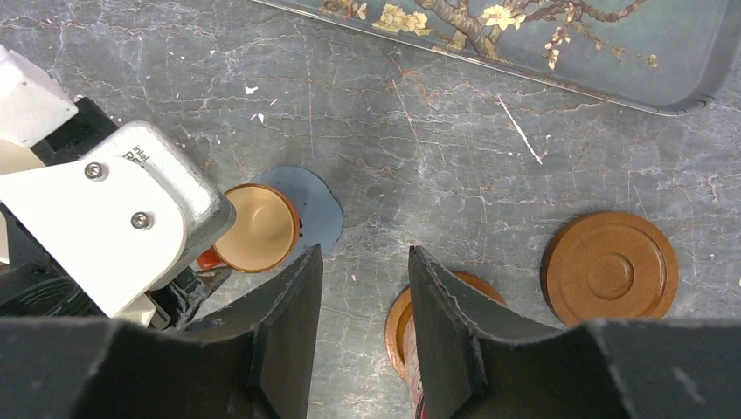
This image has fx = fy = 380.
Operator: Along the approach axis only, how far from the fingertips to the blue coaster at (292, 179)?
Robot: 14.3 centimetres
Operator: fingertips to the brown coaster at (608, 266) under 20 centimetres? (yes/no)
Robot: No
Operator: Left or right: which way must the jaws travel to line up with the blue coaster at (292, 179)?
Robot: Left
